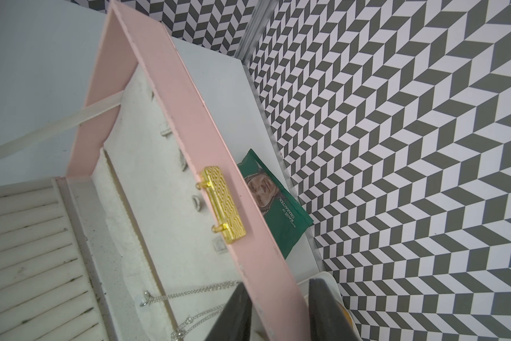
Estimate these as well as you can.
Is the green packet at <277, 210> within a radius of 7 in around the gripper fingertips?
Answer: no
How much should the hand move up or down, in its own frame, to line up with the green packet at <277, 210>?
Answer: down 6.4 in
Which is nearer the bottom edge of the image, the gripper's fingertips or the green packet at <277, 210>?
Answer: the gripper's fingertips
